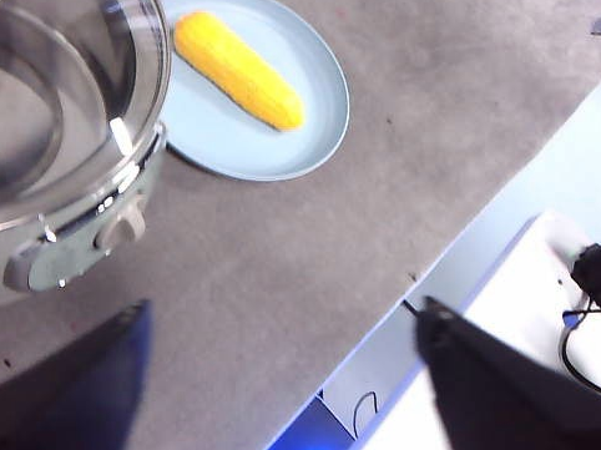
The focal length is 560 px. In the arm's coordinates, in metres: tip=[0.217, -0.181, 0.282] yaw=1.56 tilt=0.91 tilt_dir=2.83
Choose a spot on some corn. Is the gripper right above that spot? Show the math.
Corn: pixel (207, 43)
Where the gripper would land: (136, 439)
Gap right in the picture ≈ 0.017 m
Gap up in the picture ≈ 0.302 m
Picture right, in the arm's axes = (cos(yaw), sin(yaw)) = (cos(1.56), sin(1.56)) = (0.011, 1.000)
Picture up, in the arm's axes = (-sin(yaw), cos(yaw)) = (-1.000, 0.011)
Move = gap right × picture right + gap up × picture up = 0.017 × (0.011, 1.000) + 0.302 × (-1.000, 0.011) = (-0.302, 0.020) m
Goal = tip + move = (0.217, -0.181) + (-0.302, 0.020) = (-0.085, -0.161) m
Distance to move = √((-0.302)² + 0.020²) = 0.303 m
Lined up (within 0.02 m)? 0.303 ≥ 0.02, so no
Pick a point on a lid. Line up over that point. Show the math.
Lid: pixel (19, 99)
Where the gripper would land: (136, 439)
Gap right in the picture ≈ -0.104 m
Gap up in the picture ≈ 0.194 m
Picture right, in the arm's axes = (cos(yaw), sin(yaw)) = (cos(1.56), sin(1.56)) = (0.011, 1.000)
Picture up, in the arm's axes = (-sin(yaw), cos(yaw)) = (-1.000, 0.011)
Move = gap right × picture right + gap up × picture up = -0.104 × (0.011, 1.000) + 0.194 × (-1.000, 0.011) = (-0.195, -0.102) m
Goal = tip + move = (0.217, -0.181) + (-0.195, -0.102) = (0.022, -0.283) m
Distance to move = √((-0.195)² + (-0.102)²) = 0.220 m
Lined up to begin with (within 0.02 m)? 0.220 ≥ 0.02, so no
